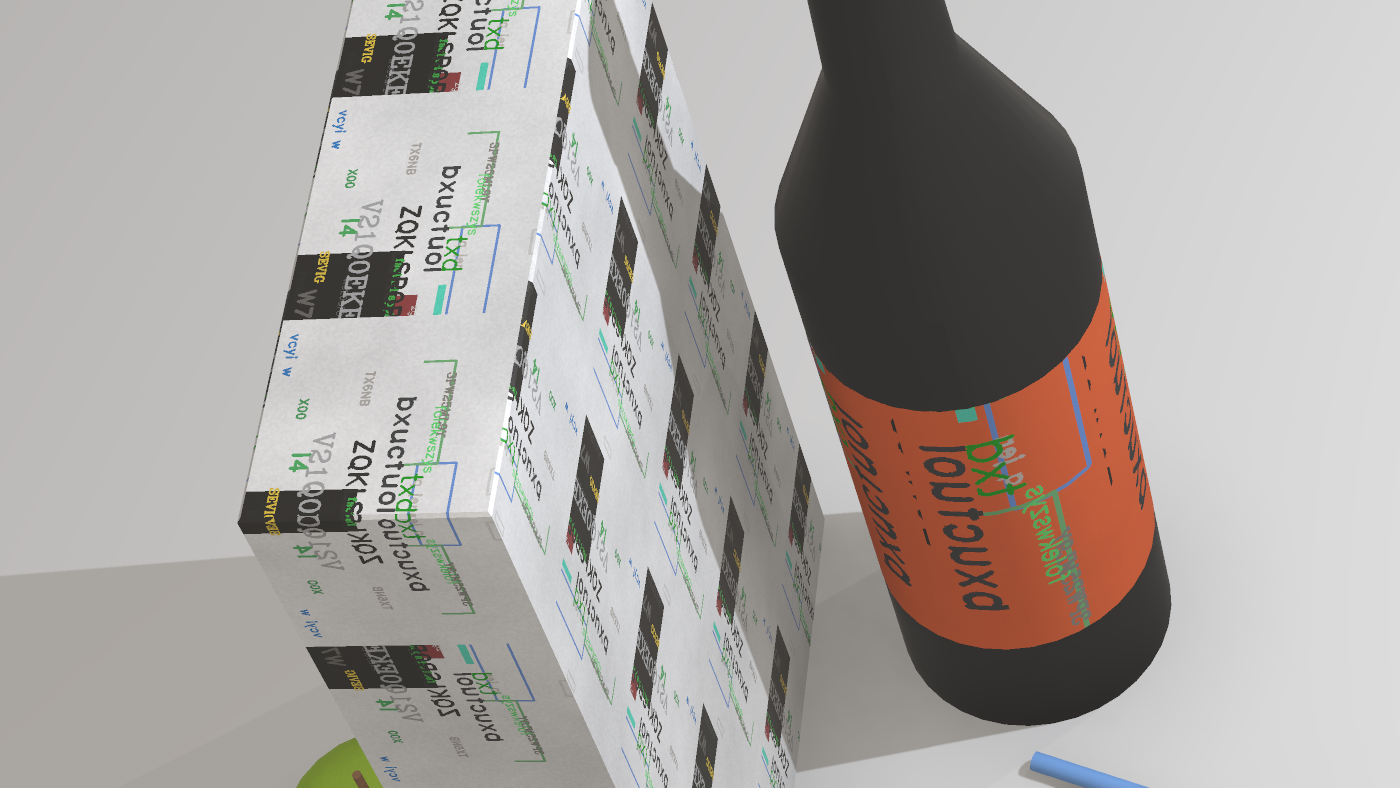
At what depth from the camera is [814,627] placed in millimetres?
1091

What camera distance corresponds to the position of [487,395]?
2.649 ft

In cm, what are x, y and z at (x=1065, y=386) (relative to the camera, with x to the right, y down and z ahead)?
(9.0, -0.2, 94.7)

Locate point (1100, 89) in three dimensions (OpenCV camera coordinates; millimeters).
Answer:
(124, -94, 1184)

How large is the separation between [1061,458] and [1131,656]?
0.338 feet

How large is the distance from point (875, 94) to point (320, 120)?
404 millimetres

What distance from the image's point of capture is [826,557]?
110.4 centimetres

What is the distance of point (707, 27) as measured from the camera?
1.23m

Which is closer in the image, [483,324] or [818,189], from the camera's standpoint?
[483,324]

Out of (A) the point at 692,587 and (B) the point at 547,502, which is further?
(A) the point at 692,587

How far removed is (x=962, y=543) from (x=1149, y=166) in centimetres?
21.8

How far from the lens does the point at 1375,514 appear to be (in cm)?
107.3

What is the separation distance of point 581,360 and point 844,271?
0.269 feet

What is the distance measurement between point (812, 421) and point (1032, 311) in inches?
8.72

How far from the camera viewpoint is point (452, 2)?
0.88m

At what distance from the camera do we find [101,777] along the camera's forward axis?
1113mm

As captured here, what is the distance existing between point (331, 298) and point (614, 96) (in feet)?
0.33

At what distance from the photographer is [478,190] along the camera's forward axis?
842 mm

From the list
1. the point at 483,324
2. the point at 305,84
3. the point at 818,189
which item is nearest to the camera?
the point at 483,324

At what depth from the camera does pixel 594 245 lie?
874 mm

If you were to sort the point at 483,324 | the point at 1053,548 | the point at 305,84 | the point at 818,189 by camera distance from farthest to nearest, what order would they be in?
the point at 305,84 → the point at 1053,548 → the point at 818,189 → the point at 483,324

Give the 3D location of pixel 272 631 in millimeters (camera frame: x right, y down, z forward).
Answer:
(-126, 70, 1130)
